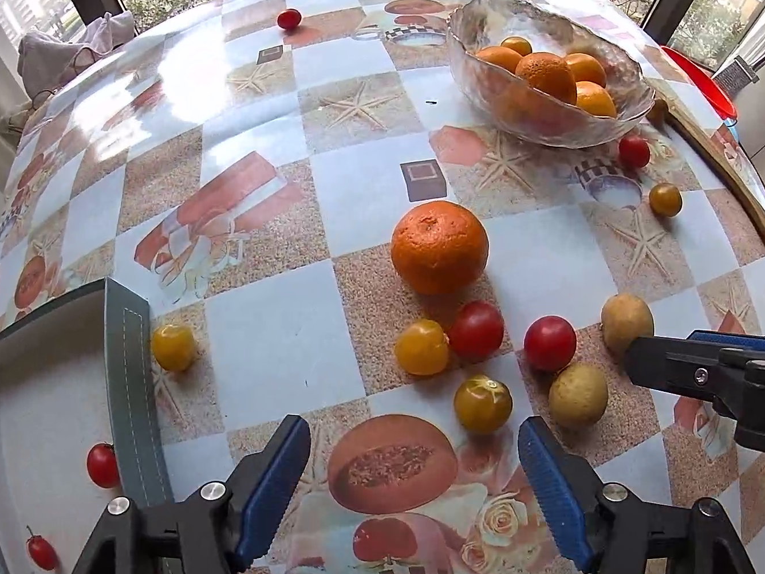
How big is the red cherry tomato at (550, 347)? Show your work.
Actual size: about 2.2 cm
Edge pixels: (550, 315), (550, 370)
Size in pixels = 370 - 315 = 55 px
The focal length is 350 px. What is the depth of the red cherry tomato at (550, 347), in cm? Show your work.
Distance = focal length * actual size / size in pixels = 350 * 2.2 / 55 = 14.0 cm
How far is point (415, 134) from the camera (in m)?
0.173
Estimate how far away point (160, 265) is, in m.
0.150
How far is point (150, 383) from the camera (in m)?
0.133
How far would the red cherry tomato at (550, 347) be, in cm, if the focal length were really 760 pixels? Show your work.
Distance = focal length * actual size / size in pixels = 760 * 2.2 / 55 = 30.4 cm
